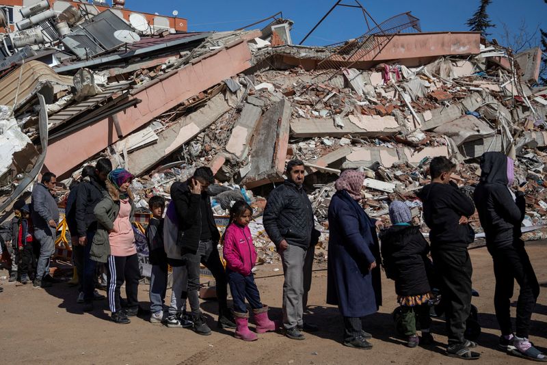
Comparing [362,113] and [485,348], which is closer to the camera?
[485,348]

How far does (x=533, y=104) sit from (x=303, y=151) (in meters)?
10.2

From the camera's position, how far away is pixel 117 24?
17766 millimetres

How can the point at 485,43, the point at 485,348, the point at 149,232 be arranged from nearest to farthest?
the point at 485,348
the point at 149,232
the point at 485,43

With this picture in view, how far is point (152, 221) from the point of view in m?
5.63

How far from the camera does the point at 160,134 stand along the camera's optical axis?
12.9m

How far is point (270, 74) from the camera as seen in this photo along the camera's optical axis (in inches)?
653

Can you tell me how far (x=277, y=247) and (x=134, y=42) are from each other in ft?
43.6

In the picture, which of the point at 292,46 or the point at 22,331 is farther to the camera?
the point at 292,46

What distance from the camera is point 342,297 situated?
4.69 meters

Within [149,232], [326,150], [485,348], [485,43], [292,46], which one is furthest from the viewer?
[485,43]

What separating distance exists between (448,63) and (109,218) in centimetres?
1667

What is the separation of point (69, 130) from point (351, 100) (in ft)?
26.4

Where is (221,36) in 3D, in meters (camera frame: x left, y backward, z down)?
(1.76, -17.33, -4.91)

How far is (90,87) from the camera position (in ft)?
39.7

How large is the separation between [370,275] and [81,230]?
127 inches

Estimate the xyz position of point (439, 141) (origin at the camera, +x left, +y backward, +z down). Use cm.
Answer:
(-470, -1462, -115)

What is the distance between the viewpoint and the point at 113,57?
14.8 metres

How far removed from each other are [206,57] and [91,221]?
9.38 m

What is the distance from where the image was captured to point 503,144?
15.3 metres

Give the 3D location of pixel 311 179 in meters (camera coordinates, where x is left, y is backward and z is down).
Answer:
(-0.95, -12.89, -0.08)

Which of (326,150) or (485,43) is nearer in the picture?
(326,150)

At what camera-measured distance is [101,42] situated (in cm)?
1614
